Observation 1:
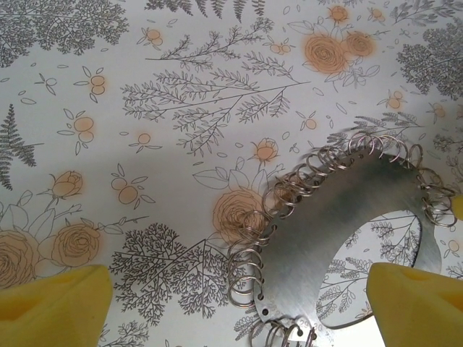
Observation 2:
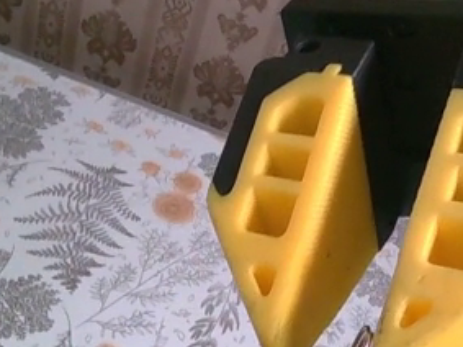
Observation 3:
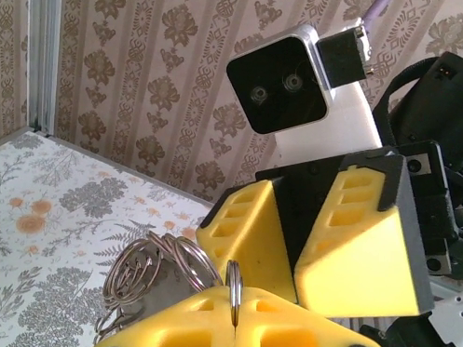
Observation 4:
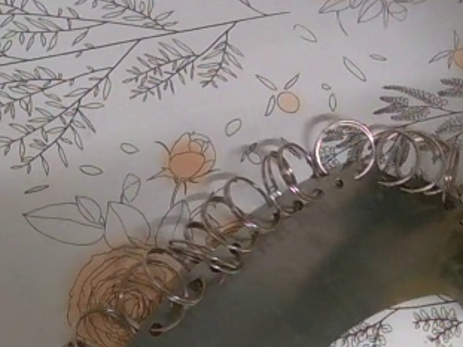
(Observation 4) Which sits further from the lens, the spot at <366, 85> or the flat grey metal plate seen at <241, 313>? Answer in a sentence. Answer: The spot at <366, 85> is further.
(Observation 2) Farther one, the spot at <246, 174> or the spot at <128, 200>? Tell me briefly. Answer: Looks like the spot at <128, 200>.
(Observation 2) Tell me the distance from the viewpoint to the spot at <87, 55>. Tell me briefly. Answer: Roughly 32.1 in.
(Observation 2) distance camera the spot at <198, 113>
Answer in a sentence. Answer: It's roughly 32.3 in from the lens.
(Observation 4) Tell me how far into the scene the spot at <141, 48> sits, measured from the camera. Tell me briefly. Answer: About 8.7 in.
